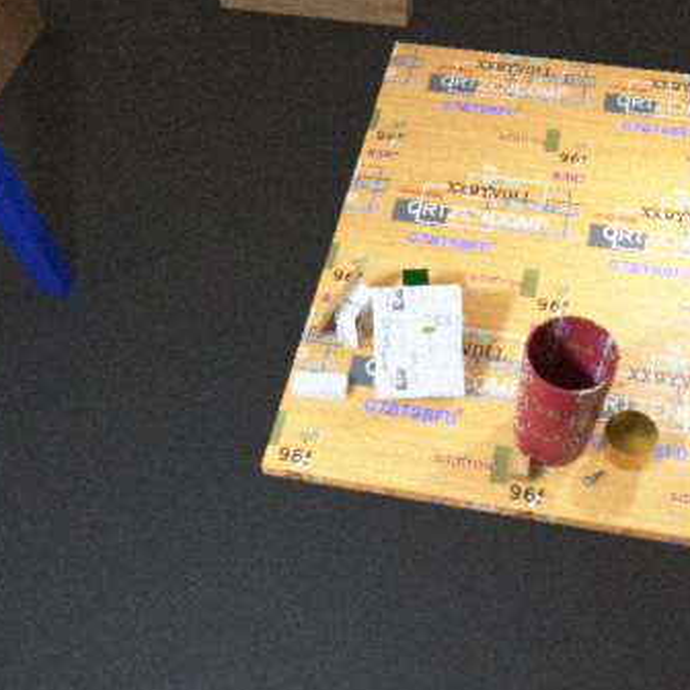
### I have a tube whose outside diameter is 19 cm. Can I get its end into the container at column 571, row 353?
No.

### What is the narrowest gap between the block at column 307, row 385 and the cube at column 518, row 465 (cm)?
27

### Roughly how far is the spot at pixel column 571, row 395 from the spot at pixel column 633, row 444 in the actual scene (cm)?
24

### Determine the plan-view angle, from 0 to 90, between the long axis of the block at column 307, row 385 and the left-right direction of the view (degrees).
7

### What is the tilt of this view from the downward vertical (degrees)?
36

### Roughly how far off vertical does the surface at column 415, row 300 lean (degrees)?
54

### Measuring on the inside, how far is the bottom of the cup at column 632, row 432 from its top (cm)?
5

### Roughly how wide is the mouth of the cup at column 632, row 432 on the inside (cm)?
8

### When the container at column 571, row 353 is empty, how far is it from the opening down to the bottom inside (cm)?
21

